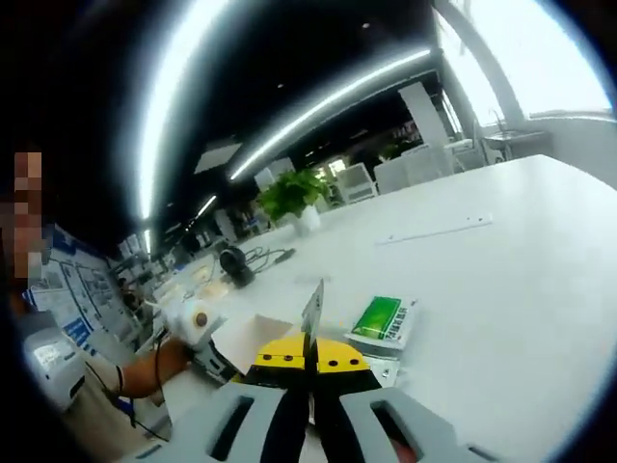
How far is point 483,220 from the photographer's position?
0.329 meters

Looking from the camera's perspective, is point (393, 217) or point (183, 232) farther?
point (183, 232)

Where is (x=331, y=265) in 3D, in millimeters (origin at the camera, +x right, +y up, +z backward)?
(31, -71, -508)

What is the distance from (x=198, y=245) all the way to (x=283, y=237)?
182.58 inches

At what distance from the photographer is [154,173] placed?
261.9cm

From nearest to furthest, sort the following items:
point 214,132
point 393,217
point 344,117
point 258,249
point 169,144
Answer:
point 393,217 < point 258,249 < point 169,144 < point 214,132 < point 344,117

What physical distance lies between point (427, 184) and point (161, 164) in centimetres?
377.9

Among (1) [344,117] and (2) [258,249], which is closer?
(2) [258,249]

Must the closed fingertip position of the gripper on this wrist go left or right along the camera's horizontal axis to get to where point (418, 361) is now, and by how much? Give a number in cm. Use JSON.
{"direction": "right", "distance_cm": 9.1}

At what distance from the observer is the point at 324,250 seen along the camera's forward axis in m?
0.647

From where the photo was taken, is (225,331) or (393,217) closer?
(225,331)

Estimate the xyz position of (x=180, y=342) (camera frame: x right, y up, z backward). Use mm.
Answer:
(-248, -189, -268)

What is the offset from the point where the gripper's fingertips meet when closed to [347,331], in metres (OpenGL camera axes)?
(0.029, -0.076, -0.135)

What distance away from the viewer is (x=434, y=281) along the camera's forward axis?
0.877 ft

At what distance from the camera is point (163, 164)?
260.6 cm

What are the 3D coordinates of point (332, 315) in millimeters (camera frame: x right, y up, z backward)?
(21, -127, -312)

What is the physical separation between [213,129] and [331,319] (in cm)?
352.1

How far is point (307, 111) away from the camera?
3.385m

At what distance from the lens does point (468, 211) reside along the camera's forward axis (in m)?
0.400

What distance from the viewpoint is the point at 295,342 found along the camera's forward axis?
3.74 inches

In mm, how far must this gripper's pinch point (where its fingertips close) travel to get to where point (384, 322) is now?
108

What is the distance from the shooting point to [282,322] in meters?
0.214

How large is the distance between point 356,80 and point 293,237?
3.288 m

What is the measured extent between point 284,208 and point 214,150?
324.6 cm

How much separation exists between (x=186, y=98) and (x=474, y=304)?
296.9 centimetres

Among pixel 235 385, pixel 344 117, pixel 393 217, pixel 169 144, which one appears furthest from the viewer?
pixel 344 117

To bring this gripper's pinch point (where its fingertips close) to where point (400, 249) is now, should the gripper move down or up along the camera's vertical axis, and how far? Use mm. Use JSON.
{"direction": "up", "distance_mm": 29}
